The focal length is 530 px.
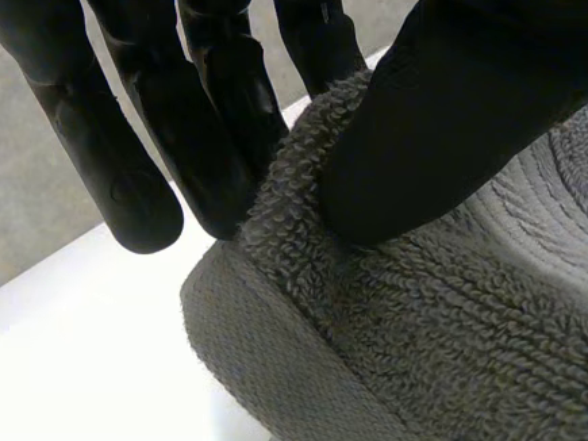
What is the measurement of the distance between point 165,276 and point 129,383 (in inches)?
4.69

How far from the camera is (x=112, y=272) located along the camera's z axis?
20.33 inches

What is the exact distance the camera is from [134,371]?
0.355 meters

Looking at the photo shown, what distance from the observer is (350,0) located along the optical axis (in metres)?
0.686

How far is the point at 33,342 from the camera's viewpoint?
0.475 meters

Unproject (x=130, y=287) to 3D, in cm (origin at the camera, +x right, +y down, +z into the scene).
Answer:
(-14.5, 5.9, 46.6)

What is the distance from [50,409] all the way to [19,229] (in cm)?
35.1

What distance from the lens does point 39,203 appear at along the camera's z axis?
2.125 ft

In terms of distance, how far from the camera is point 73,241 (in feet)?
2.203

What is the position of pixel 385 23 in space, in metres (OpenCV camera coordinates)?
(0.121, -0.259, 0.710)

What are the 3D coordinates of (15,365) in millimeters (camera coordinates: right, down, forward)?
(-244, 127, 455)

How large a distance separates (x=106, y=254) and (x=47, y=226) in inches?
5.60

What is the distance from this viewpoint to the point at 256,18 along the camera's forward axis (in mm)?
658

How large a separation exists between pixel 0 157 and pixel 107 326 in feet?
1.032

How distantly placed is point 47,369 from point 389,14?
584 mm

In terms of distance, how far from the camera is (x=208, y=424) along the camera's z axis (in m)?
0.277

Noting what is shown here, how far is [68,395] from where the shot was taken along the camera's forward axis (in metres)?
0.371
